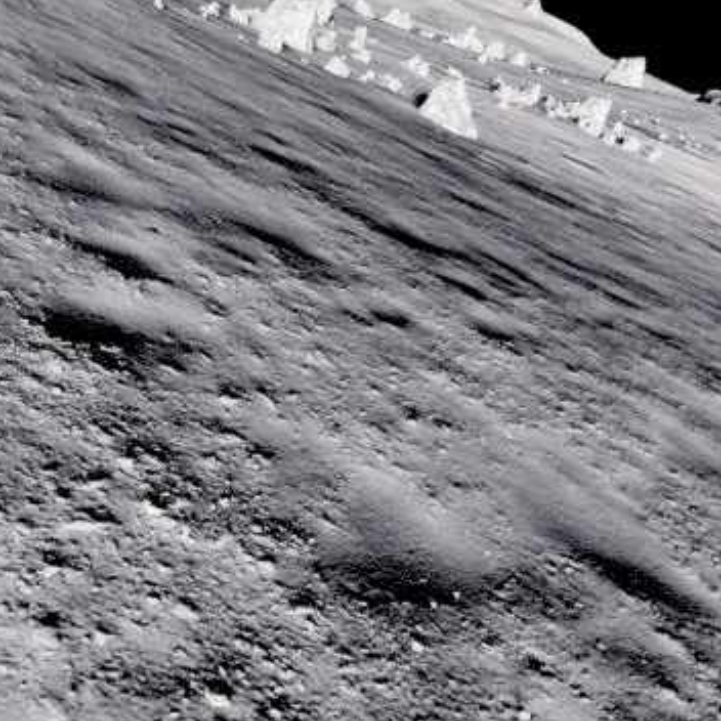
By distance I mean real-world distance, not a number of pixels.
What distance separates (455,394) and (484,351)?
118 cm

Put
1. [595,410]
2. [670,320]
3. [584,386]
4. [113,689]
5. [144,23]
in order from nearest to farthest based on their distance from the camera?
[113,689] < [595,410] < [584,386] < [670,320] < [144,23]

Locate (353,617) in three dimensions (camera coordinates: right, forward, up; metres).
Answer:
(-0.03, 2.71, -1.10)

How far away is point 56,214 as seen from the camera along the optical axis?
4.72 metres

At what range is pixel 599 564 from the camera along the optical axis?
3.93m

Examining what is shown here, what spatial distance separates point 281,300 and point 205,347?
1.20 metres

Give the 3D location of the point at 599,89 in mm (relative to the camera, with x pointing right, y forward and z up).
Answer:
(16087, 48737, 18328)

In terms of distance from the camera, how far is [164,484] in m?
2.89

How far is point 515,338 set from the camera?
22.3ft

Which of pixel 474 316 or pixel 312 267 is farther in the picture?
pixel 474 316

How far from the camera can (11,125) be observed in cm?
579

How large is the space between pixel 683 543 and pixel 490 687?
8.23 feet

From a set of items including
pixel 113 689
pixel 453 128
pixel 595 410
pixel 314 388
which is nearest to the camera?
pixel 113 689

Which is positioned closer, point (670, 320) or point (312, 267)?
point (312, 267)

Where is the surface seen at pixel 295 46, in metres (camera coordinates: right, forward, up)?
(-2.07, 20.86, 9.47)

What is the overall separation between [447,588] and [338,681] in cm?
89

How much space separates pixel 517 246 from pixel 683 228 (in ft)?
43.4

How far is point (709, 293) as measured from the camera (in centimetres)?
1447

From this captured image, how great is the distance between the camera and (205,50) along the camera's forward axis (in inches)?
544

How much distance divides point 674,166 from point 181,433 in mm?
34397

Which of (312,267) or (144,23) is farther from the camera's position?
(144,23)

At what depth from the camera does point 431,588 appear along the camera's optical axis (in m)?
3.09

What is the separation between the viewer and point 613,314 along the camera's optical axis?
31.2 feet
